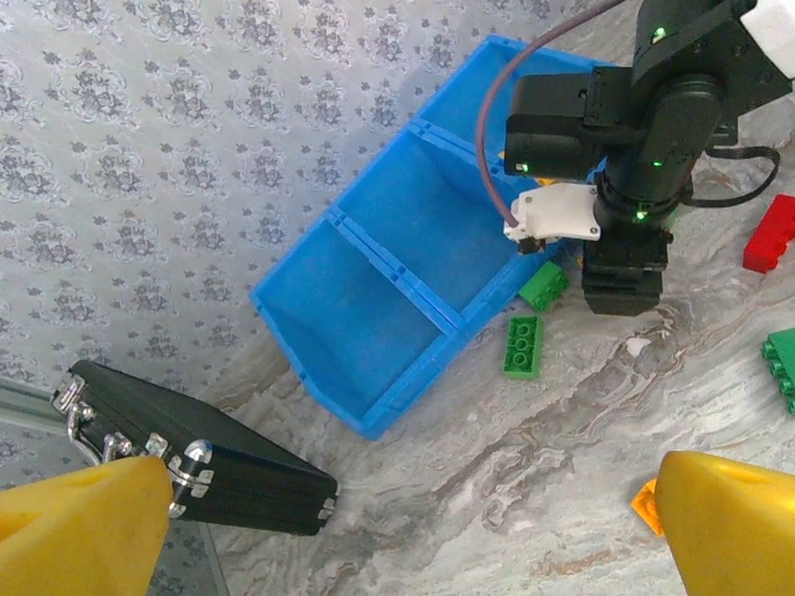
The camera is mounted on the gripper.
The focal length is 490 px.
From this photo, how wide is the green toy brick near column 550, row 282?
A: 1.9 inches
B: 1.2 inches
A
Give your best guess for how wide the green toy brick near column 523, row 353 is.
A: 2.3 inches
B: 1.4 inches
B
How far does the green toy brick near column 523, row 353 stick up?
0.9 inches
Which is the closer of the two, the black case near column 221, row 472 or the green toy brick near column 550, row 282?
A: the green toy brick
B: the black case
B
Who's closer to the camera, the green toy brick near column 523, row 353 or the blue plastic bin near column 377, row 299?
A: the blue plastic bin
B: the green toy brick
B
